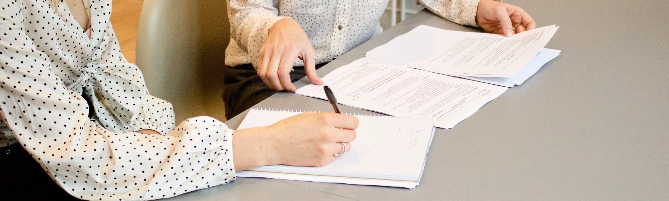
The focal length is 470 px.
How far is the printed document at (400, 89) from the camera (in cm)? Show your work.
Edge pixels: (296, 93), (506, 87)
Real span ≈ 37.1 cm
Span in the image = √((506 − 296)² + (93 − 87)²) = 210 px
Distance = focal length × real span ÷ span in the image = 470 × 37.1 ÷ 210 = 83.0 cm
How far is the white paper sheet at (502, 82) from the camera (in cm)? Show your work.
Edge pixels: (468, 79), (560, 51)
Real span ≈ 18.1 cm
Span in the image = √((560 − 468)² + (79 − 51)²) = 96 px
Distance = focal length × real span ÷ span in the image = 470 × 18.1 ÷ 96 = 88.6 cm
